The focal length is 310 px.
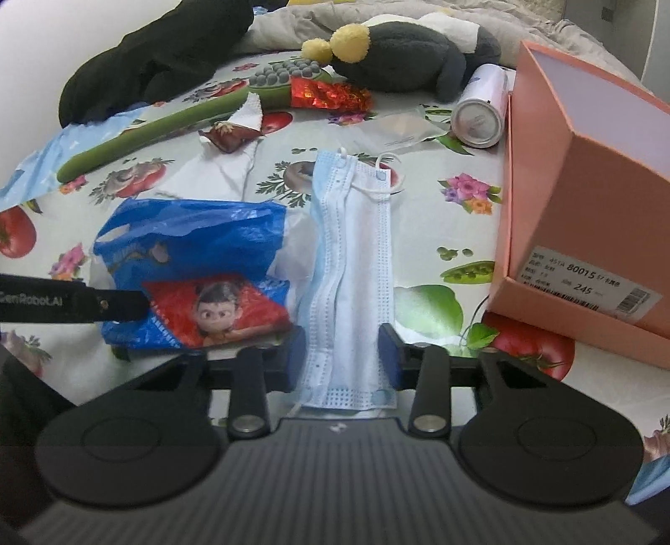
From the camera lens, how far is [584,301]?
0.432 feet

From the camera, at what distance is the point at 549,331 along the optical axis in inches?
6.34

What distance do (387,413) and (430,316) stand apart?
68mm

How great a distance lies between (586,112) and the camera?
11.32 inches

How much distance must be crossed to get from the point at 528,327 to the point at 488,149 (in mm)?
218

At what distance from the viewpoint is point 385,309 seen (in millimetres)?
166

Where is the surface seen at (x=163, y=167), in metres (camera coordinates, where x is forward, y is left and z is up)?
(0.313, 0.209, 0.109)

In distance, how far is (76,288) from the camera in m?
0.112

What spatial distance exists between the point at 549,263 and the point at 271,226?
0.493 ft

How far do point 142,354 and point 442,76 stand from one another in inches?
17.85

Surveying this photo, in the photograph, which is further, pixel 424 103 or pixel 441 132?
pixel 424 103

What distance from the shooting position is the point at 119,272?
0.160 m

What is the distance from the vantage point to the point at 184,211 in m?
0.167

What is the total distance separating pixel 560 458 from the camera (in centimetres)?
3.7

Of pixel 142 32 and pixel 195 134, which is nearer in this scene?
pixel 195 134

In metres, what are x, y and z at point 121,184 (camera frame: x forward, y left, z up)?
(0.300, 0.265, 0.090)

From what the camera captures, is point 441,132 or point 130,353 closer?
point 130,353

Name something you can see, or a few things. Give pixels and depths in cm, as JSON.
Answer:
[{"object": "orange box", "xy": [586, 189], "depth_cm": 9.5}, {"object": "face mask", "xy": [356, 268], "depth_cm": 17.0}]
